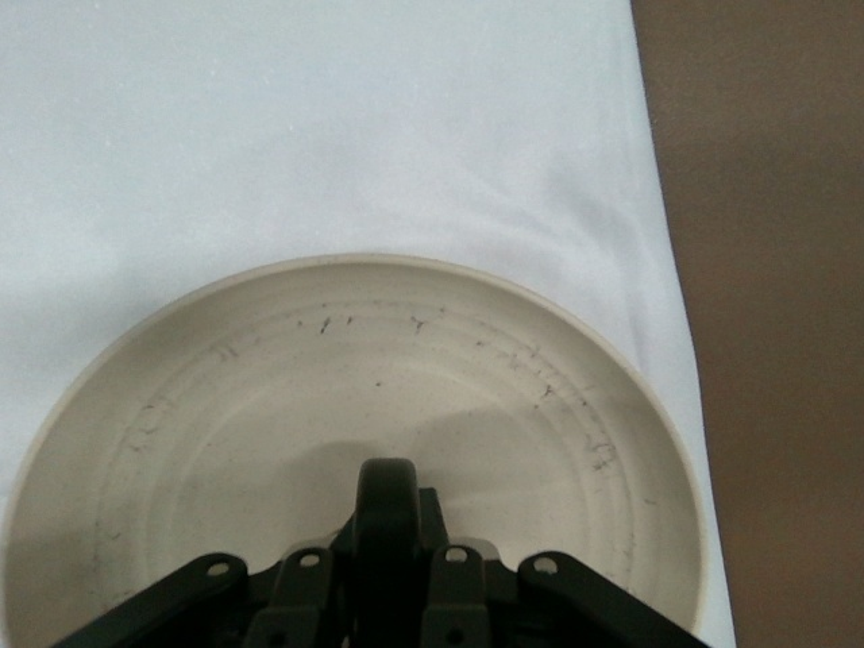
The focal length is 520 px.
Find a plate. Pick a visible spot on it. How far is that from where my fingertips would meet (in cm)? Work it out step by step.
Where the fingertips would meet: pixel (400, 516), depth ≈ 16.4 cm
Plate: pixel (220, 431), depth ≈ 17.8 cm
Ahead = object depth - fingertip depth = 17.8 - 16.4 = 1.4 cm
Right of the fingertips ≈ -6.3 cm
Down from the fingertips ≈ -2.4 cm
Straight-line distance = sqrt(ahead^2 + right^2 + down^2) = sqrt(1.4^2 + (-6.3)^2 + (-2.4)^2) = 6.9 cm
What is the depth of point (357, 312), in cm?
17.3
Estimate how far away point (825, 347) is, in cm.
20.4
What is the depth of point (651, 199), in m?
0.181
